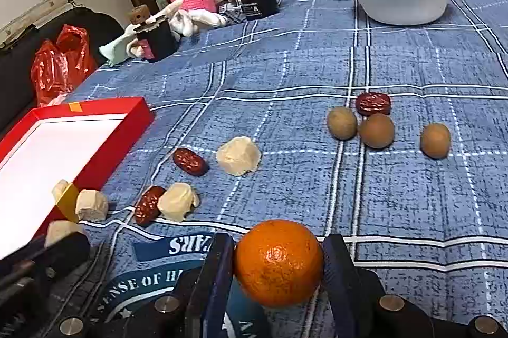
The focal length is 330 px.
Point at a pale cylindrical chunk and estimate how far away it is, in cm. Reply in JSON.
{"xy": [181, 197], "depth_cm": 20.7}
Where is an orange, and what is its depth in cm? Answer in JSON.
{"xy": [277, 256], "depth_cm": 10.7}
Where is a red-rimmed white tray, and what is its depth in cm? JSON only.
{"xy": [72, 142], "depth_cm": 33.2}
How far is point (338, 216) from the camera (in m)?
0.18
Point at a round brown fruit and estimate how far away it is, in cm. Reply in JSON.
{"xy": [377, 130], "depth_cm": 20.5}
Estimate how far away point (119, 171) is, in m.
0.27
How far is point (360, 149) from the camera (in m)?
0.22
